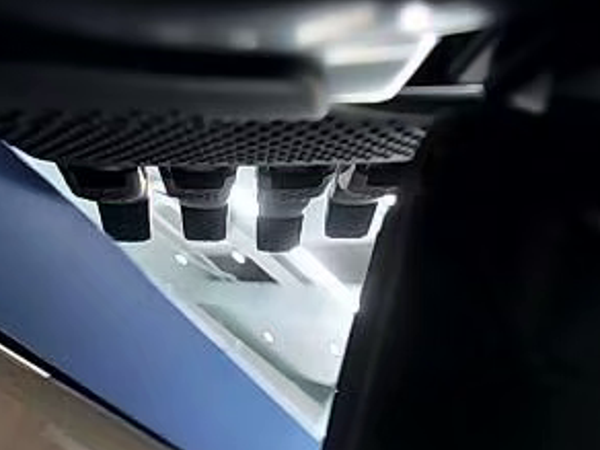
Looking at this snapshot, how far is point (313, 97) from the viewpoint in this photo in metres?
0.06

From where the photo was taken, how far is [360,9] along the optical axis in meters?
0.05

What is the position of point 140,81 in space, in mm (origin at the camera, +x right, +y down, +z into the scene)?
(-14, -12, 54)

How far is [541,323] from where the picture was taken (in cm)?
5.0

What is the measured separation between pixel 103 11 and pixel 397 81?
0.02 metres

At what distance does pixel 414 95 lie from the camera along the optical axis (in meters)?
0.06

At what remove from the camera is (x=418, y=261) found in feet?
0.18

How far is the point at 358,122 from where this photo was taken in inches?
2.82

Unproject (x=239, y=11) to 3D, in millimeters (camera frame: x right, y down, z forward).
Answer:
(-5, -16, 49)

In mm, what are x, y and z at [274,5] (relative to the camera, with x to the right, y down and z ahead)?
(-2, -16, 49)

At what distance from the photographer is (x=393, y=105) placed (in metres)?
0.07

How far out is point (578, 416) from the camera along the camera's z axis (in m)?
0.05

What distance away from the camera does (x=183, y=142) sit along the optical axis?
78mm
